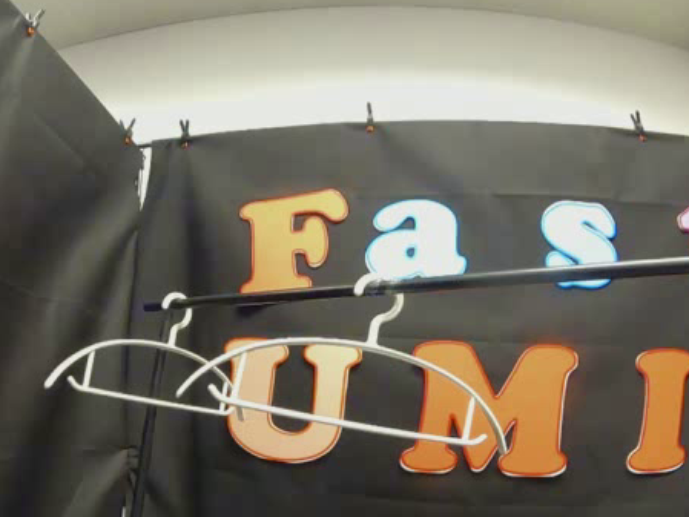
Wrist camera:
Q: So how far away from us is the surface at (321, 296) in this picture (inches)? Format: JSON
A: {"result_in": 24.0}
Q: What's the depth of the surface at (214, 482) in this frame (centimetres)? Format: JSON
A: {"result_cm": 95.3}
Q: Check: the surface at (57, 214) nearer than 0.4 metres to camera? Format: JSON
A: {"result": false}
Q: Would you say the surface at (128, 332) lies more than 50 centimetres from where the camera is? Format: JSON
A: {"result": true}
